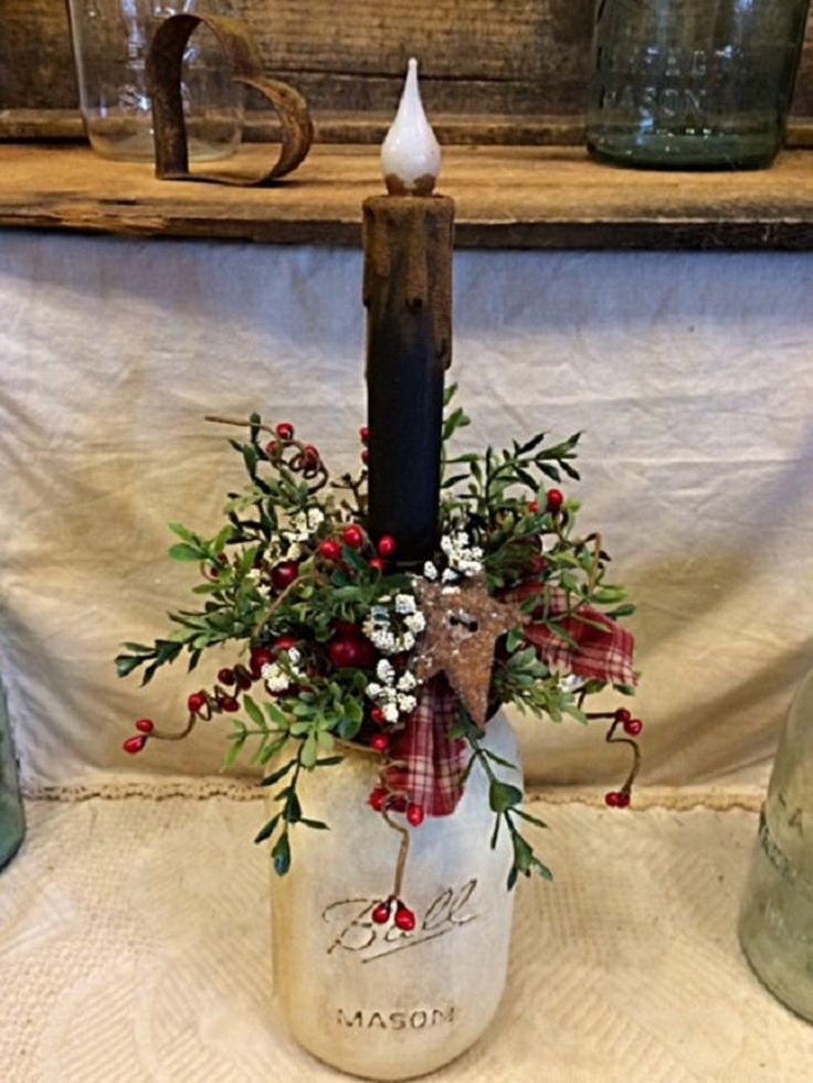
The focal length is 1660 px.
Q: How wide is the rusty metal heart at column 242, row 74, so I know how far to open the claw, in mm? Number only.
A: 84
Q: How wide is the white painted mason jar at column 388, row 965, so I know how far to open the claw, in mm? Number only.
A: 96
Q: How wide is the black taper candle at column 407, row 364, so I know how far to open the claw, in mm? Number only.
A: 29
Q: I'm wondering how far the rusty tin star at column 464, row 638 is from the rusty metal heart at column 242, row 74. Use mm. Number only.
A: 286
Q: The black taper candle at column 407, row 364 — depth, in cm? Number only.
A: 58.2
